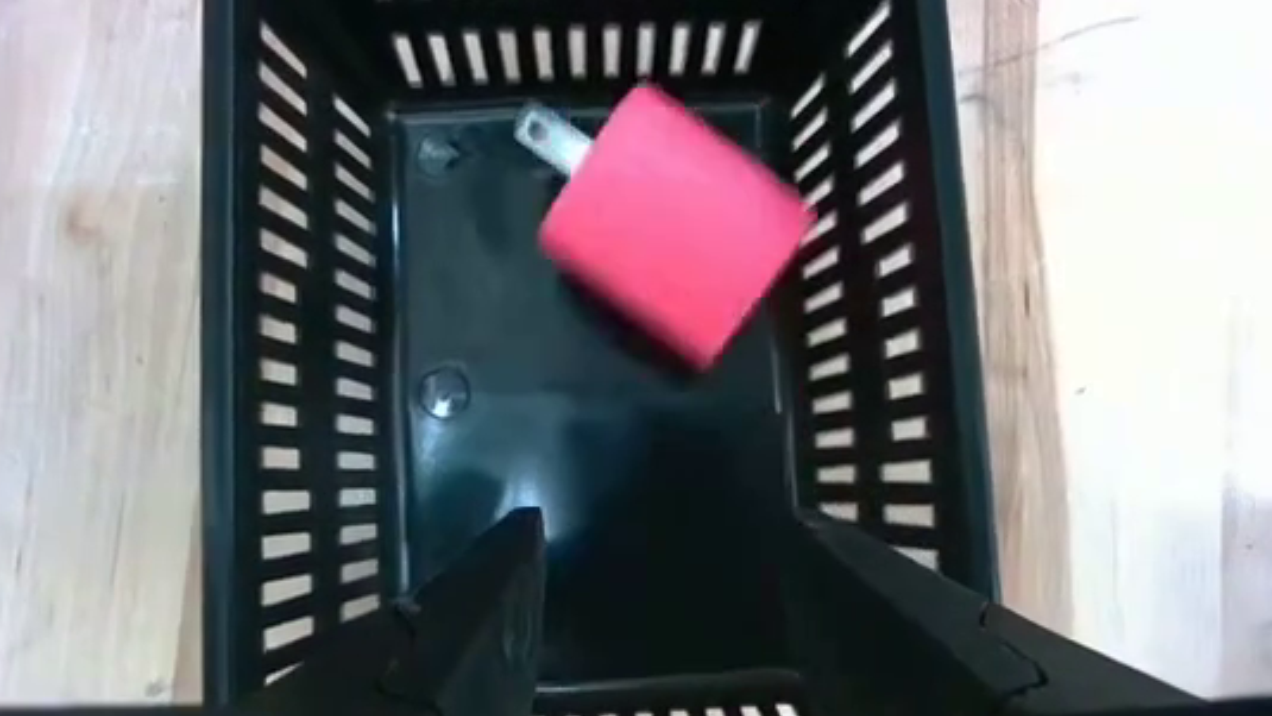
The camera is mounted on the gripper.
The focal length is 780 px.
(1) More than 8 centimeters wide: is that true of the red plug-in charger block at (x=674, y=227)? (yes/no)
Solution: No
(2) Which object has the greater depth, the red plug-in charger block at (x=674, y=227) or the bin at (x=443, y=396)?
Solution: The bin
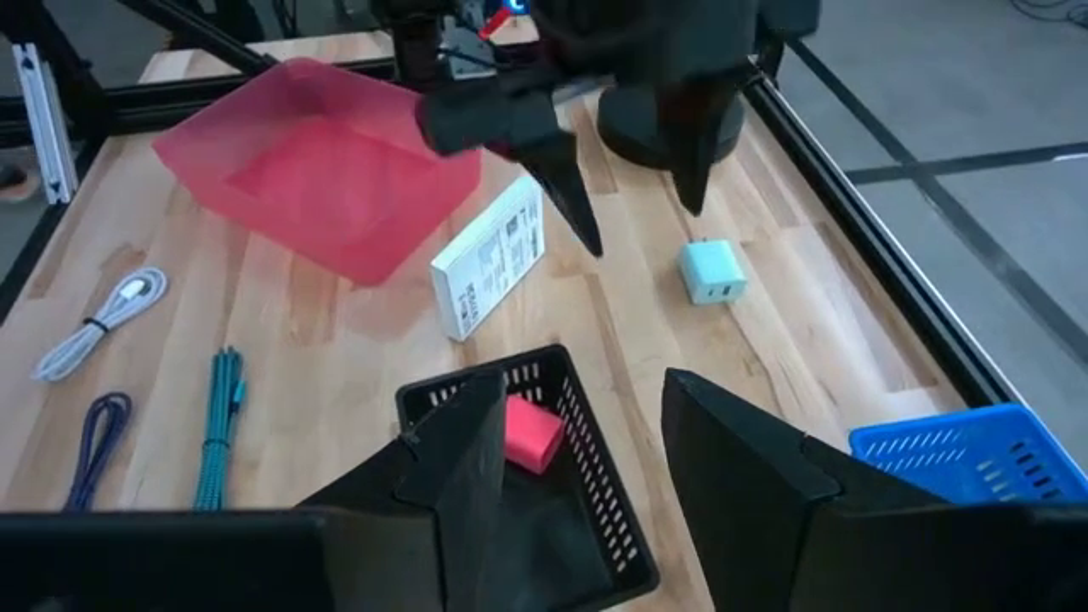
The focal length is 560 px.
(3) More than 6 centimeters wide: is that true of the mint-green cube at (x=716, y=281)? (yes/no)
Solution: No
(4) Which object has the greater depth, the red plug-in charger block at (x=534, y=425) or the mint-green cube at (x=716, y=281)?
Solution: The mint-green cube
